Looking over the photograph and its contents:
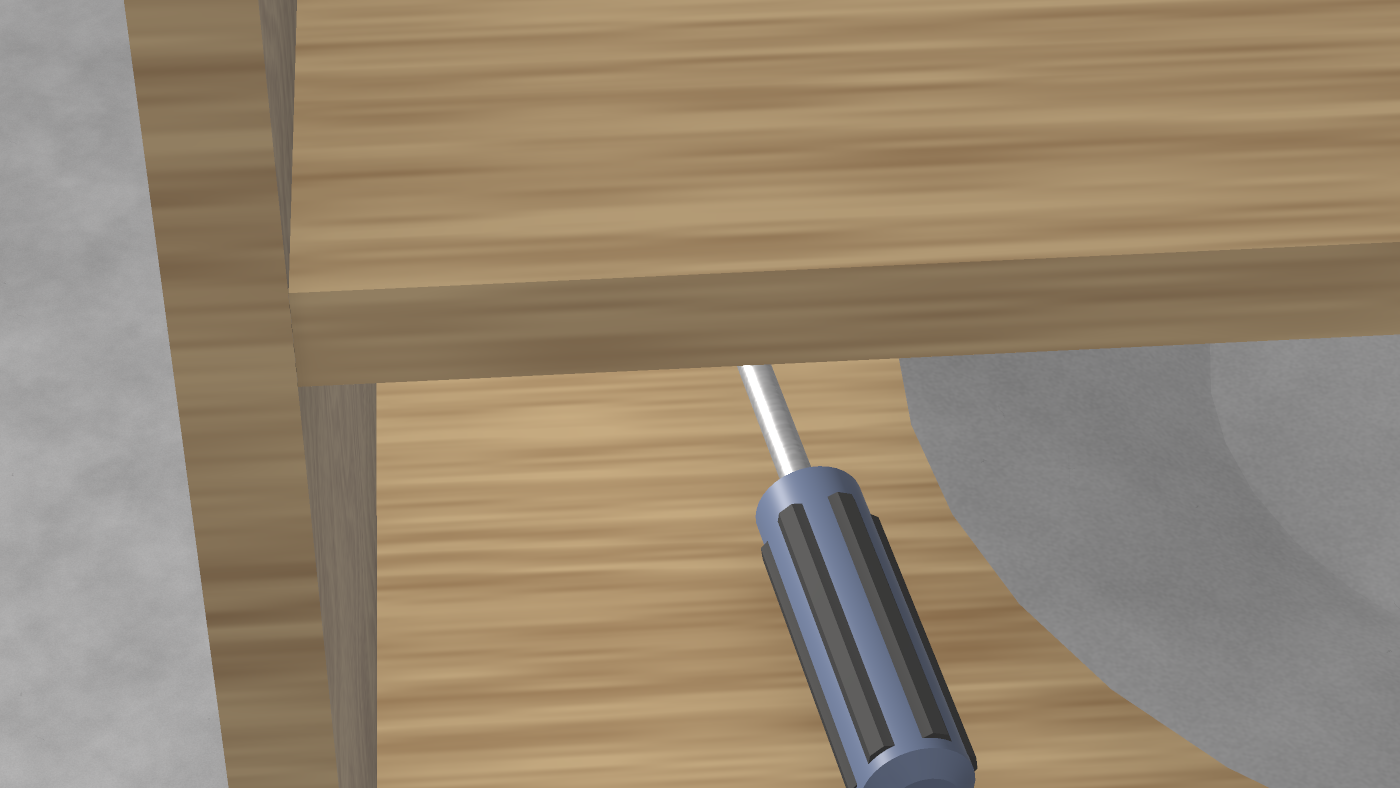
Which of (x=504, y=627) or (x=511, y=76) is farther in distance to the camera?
(x=504, y=627)

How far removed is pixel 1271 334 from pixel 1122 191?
2.2cm

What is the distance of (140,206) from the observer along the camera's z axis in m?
2.09

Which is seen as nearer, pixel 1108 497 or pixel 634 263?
pixel 634 263

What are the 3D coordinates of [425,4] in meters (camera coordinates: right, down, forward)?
(-0.031, -0.044, 0.391)

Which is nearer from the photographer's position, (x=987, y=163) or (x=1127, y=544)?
(x=987, y=163)

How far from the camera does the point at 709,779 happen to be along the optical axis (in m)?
0.50

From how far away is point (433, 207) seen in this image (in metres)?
0.36

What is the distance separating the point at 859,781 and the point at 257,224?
16.9 cm

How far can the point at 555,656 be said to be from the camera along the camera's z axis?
20.36 inches

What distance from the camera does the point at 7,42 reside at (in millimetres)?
2221

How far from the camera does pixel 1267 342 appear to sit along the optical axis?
0.57 meters

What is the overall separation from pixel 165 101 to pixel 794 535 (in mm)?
197

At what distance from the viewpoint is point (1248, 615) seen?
1.668 feet

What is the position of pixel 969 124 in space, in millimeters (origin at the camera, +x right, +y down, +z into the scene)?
(29, -29, 373)

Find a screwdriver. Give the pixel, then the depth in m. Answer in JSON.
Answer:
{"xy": [852, 618], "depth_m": 0.499}

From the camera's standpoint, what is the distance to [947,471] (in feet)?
1.72

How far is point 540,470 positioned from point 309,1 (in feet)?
0.55
